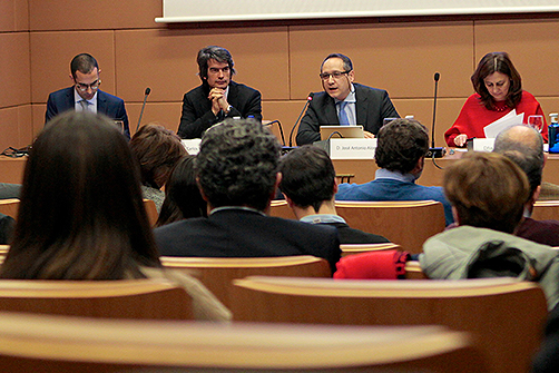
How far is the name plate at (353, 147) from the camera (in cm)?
493.8
